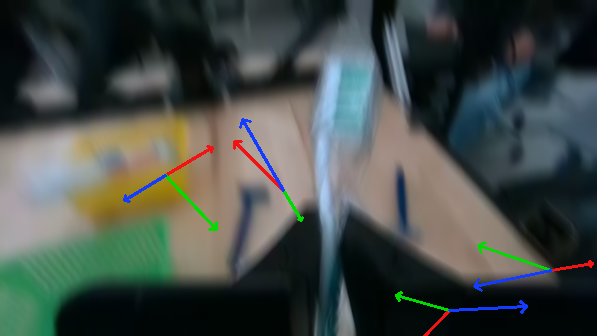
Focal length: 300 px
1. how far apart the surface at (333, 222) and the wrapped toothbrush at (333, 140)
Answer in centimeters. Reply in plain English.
They're about 3.2 cm apart.
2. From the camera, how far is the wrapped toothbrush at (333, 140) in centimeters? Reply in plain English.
Looks like 11.6 cm.
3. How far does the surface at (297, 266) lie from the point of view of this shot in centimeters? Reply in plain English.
About 6.5 cm from the camera.
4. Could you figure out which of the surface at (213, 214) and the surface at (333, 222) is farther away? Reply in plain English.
The surface at (213, 214) lies farther out.
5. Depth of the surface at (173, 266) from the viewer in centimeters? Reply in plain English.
It's about 31.6 cm away.
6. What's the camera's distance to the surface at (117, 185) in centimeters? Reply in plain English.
Maybe 35.6 cm.
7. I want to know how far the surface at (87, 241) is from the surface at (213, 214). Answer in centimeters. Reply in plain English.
roughly 13.0 cm
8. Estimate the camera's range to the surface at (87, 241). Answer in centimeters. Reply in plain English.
The depth is 28.6 cm.
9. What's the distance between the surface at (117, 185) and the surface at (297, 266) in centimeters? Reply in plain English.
It's about 36.3 cm.
